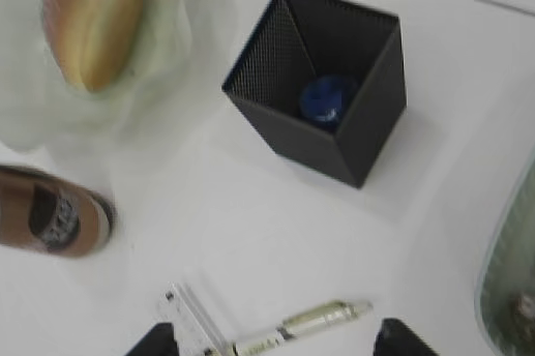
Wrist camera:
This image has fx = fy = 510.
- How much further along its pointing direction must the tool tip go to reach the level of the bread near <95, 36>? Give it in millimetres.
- Looks like 313 mm.
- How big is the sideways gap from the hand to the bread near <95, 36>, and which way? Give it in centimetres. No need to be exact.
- My estimate is 13 cm left.
